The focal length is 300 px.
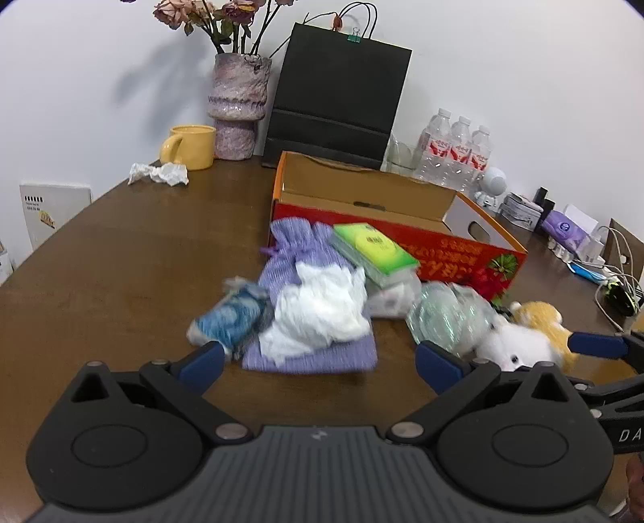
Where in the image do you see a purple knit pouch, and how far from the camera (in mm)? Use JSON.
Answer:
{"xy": [310, 358], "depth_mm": 203}

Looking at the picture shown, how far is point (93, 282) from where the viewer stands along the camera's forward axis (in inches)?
9.00

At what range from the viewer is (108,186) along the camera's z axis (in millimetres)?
719

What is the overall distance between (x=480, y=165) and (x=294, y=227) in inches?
25.41

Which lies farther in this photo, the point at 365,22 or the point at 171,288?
the point at 365,22

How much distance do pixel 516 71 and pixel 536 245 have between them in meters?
0.490

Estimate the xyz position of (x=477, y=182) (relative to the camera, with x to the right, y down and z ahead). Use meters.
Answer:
(0.430, -0.237, 0.715)

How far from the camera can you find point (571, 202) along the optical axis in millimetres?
770

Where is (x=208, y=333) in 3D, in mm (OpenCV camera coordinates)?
(-76, 44, 194)

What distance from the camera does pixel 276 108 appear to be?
21.57 inches

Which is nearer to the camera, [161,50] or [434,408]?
[434,408]

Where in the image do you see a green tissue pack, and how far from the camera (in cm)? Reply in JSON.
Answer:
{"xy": [374, 250], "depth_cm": 23.4}

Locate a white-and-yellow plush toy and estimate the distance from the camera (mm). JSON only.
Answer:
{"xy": [519, 342], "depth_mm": 212}

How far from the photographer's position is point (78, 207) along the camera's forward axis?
739 millimetres

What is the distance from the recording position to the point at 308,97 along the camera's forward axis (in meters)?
0.541

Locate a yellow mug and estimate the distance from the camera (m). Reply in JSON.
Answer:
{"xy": [189, 147], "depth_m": 0.489}

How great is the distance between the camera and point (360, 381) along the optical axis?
212 mm

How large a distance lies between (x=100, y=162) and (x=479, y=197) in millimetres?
1103

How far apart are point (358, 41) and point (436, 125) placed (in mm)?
286

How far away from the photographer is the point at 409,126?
0.676 meters

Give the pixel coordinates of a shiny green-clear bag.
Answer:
(451, 314)

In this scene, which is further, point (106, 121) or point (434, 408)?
point (106, 121)

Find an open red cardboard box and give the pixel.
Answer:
(407, 241)
